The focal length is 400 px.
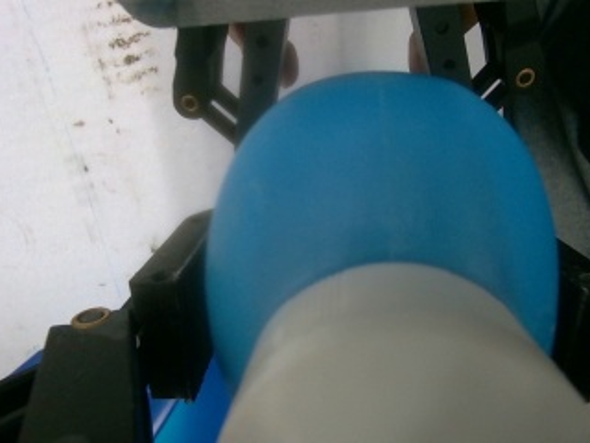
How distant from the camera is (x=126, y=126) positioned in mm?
283

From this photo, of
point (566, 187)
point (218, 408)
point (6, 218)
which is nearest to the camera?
point (218, 408)

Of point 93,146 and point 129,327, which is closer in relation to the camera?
point 129,327

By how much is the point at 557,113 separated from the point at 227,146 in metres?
0.288

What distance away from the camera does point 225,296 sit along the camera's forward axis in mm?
82

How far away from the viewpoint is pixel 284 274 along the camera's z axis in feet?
0.243

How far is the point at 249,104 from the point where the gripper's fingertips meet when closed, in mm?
51

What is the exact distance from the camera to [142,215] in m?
0.304

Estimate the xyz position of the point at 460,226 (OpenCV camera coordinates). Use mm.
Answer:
(31, 1, 72)

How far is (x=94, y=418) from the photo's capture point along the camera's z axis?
0.203 ft

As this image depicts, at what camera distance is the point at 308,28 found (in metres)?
0.250

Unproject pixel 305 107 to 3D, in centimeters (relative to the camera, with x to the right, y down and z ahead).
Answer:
(0.2, -2.3, 8.2)

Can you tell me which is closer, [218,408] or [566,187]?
[218,408]

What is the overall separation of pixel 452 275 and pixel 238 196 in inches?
1.71

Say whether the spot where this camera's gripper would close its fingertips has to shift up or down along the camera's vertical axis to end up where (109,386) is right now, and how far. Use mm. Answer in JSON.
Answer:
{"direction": "down", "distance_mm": 20}

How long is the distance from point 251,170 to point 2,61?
0.288 metres

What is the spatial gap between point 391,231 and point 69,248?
12.40 inches

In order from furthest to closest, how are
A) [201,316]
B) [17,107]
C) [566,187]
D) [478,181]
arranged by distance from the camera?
[566,187] → [17,107] → [201,316] → [478,181]

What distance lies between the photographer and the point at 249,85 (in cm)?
11.4

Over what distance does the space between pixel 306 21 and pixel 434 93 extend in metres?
0.196

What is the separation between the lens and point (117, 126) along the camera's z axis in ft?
0.932

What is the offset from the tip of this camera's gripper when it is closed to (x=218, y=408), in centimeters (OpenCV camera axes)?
(-6.5, 11.5, 15.0)

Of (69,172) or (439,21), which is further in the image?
(69,172)

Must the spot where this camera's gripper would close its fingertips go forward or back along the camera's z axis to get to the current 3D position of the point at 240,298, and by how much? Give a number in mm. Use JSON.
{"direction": "back", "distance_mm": 34}

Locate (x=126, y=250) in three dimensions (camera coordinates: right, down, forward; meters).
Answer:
(-0.130, 0.022, 0.315)

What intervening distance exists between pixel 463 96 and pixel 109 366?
0.280 feet

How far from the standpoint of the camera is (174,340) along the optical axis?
88mm
